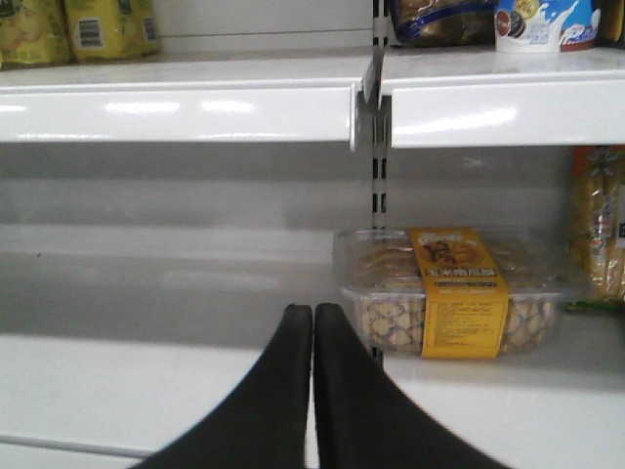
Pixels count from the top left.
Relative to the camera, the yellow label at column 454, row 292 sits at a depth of 437 millimetres.
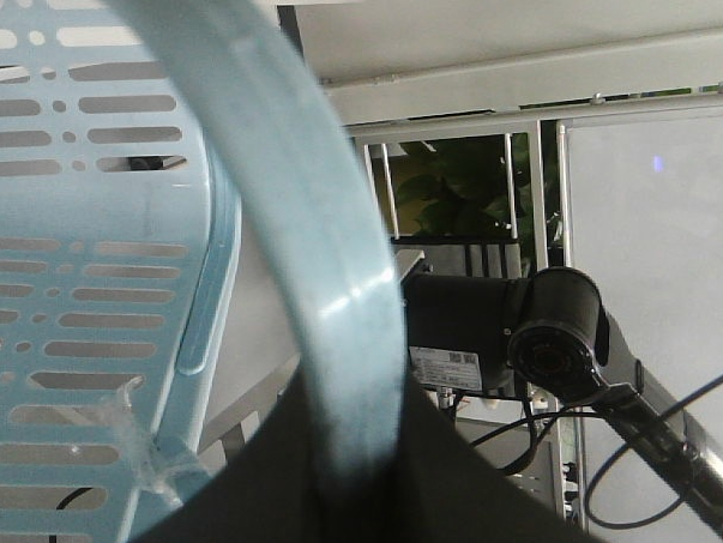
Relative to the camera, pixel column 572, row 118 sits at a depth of 1025 millimetres.
